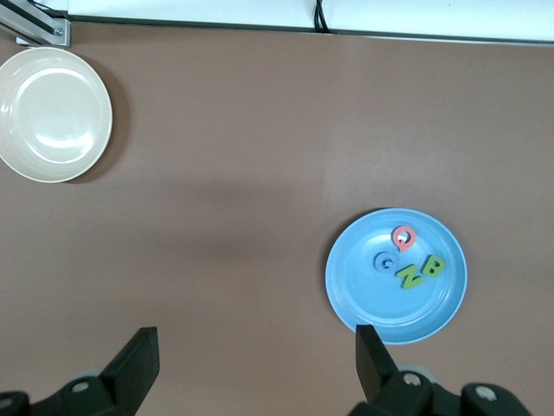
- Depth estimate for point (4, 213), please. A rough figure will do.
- 543 millimetres
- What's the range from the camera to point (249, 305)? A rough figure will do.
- 521 millimetres
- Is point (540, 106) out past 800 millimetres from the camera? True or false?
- False
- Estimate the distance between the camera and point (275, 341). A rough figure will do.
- 521 millimetres
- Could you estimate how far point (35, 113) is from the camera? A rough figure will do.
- 519 millimetres
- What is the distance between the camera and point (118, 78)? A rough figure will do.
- 513 millimetres
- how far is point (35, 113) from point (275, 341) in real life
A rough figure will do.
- 516 millimetres
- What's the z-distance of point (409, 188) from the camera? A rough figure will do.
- 489 millimetres
